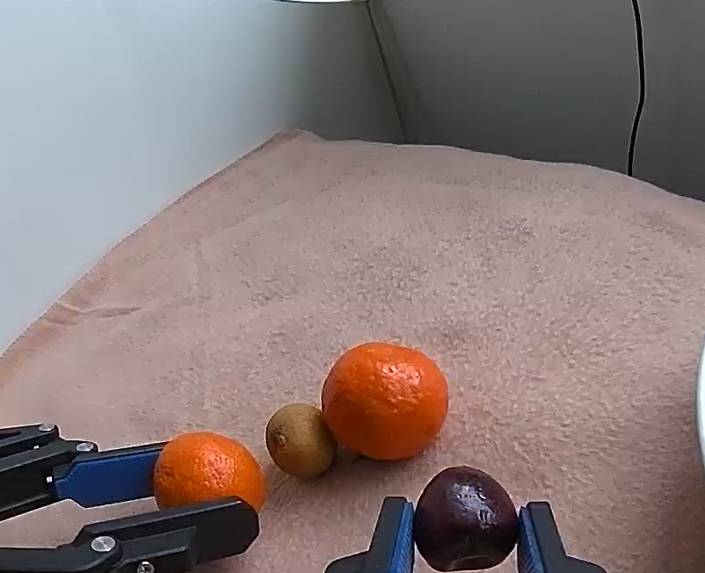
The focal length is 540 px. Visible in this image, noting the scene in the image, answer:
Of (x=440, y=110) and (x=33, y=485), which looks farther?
(x=440, y=110)

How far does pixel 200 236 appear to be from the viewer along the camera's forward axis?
14.36 inches

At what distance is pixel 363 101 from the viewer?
0.528m

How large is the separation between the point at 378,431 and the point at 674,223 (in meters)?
0.169

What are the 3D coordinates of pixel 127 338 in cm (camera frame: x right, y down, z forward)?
(-13.2, 2.5, 29.7)

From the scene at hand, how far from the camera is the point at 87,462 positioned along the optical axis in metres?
0.163

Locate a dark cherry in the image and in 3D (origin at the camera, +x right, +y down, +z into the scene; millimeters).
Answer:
(465, 519), at (24, 50, 108)

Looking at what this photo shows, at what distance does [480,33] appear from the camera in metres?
0.423

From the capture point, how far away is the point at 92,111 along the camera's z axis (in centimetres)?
34.9

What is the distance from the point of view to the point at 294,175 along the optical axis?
387mm

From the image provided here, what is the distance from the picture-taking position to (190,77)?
397mm

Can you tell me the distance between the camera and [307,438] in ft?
0.564

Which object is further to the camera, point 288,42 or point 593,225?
point 288,42

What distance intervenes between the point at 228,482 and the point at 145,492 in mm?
42

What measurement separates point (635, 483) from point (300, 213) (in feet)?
0.829

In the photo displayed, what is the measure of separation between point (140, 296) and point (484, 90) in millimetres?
332

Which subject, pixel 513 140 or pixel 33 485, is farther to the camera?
pixel 513 140

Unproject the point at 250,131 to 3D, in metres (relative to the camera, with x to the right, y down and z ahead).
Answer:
(-0.091, -0.134, 0.450)
